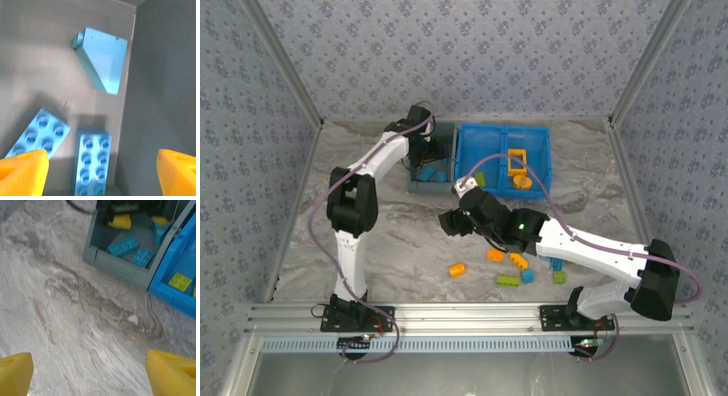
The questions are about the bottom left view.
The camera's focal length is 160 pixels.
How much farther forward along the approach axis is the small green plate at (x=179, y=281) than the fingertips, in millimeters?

That'd be 221 millimeters.

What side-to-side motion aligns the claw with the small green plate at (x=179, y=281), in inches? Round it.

My estimate is 7 inches to the right.

